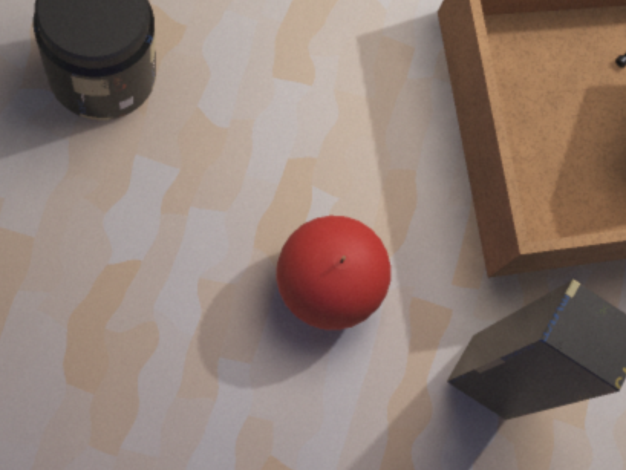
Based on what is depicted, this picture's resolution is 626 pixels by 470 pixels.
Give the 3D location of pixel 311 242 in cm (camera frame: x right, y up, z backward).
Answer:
(-0.1, -0.5, -66.7)

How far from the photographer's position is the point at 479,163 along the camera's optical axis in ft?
2.381

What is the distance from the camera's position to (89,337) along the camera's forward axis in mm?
700

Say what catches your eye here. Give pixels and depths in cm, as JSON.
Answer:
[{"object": "jar", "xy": [97, 39], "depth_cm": 63.8}, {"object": "box", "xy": [550, 354], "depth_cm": 54.0}]

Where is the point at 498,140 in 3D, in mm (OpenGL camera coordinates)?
(118, 60, -683)

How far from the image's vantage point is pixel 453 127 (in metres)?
0.762

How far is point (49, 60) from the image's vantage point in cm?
65.4

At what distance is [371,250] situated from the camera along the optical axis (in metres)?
0.670

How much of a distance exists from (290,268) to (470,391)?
5.73 inches

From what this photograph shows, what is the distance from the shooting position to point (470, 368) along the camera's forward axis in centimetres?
66.3

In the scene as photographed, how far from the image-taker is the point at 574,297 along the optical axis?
1.761ft

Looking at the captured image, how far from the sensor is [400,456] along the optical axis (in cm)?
70.5
